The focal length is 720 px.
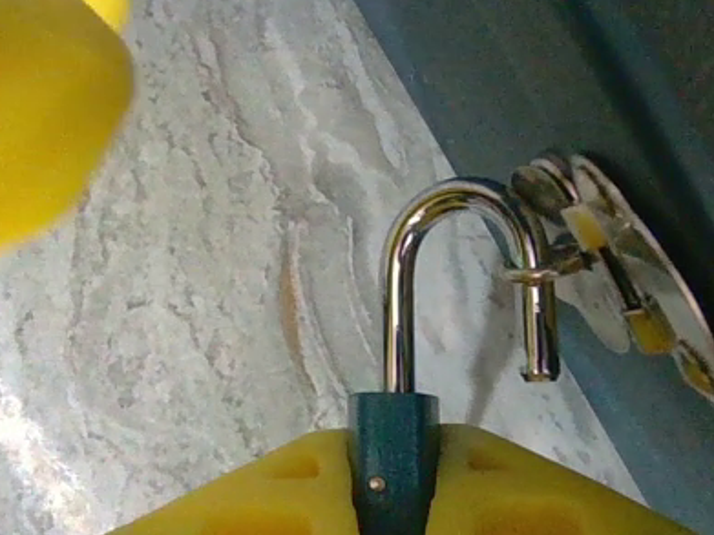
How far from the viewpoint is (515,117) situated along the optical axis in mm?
69

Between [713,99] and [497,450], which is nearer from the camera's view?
[713,99]

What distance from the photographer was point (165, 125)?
11.7cm

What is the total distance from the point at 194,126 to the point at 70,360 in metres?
0.04

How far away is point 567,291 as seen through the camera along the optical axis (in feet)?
0.27

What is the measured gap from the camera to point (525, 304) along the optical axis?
0.257 ft

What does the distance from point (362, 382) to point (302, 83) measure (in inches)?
2.00

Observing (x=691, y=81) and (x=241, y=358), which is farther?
(x=241, y=358)

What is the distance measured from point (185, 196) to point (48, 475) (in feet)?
0.16

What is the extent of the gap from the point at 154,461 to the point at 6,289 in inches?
1.44

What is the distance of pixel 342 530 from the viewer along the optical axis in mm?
72

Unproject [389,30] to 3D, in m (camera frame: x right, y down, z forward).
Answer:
(0.005, -0.035, 0.101)

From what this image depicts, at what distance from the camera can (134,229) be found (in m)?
0.12

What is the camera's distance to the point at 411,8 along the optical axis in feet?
0.27

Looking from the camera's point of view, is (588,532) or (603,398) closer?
(588,532)

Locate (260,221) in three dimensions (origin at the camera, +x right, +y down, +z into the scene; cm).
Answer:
(-1.6, -0.8, 11.8)

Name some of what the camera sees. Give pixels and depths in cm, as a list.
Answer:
- padlock (397, 528): 7.4 cm

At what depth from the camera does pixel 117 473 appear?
12.0cm
